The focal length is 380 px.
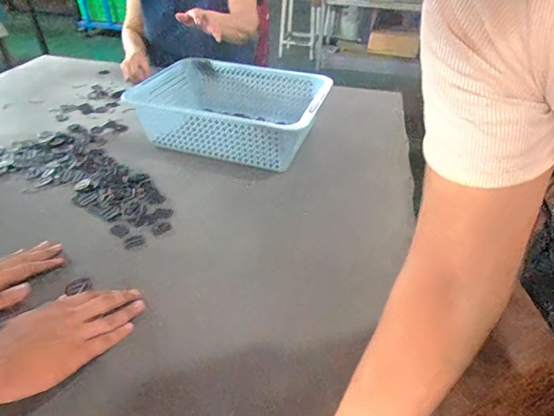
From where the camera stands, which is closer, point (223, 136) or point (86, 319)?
point (86, 319)

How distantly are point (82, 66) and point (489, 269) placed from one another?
49.19 inches

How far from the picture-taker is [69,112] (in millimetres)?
962

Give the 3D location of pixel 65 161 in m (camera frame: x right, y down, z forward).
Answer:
(-0.431, -0.096, 0.768)

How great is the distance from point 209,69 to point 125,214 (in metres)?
0.460

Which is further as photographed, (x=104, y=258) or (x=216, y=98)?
(x=216, y=98)

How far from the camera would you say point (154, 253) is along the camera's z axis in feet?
1.969

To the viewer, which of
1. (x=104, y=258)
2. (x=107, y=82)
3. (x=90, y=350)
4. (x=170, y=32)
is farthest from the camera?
(x=170, y=32)

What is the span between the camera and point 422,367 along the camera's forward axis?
29.7cm

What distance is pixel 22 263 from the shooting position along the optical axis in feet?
1.709

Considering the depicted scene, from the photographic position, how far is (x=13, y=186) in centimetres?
69.7

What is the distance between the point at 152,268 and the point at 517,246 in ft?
1.616

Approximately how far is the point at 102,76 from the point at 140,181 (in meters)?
0.596

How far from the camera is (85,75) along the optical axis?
1.098 m

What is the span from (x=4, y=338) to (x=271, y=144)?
502 mm

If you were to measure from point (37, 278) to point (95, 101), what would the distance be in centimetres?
65.2

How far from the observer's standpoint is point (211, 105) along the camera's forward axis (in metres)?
0.955

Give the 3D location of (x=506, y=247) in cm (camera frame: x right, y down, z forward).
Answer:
(16.8, 2.9, 27.6)

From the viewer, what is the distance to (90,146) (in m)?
0.822

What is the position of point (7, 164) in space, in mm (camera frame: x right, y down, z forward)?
(-532, -85, 742)

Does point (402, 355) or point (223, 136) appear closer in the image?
point (402, 355)

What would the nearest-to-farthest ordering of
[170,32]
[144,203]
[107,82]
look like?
[144,203], [107,82], [170,32]

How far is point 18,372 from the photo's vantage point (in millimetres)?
354
